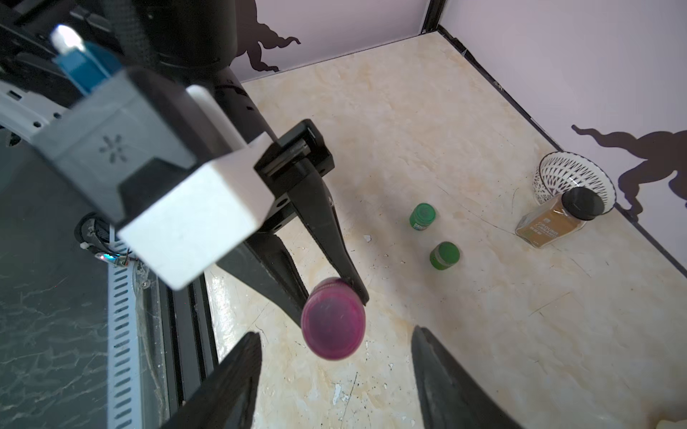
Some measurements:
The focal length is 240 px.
Input: From the tips of the fingers, how far is it to the green jar @ (444, 255)? Reply in plain English.
Output: 30.8 cm away.
Input: For the next grasp on the ground cinnamon jar @ (576, 206), shift left or shift right? Reply in plain English.
Output: Easy: right.
Input: Looking down the gripper's axis, how far ahead of the tips is the magenta paint jar @ (332, 317)? Reply in plain English.
Output: 2.3 cm along the approach axis.
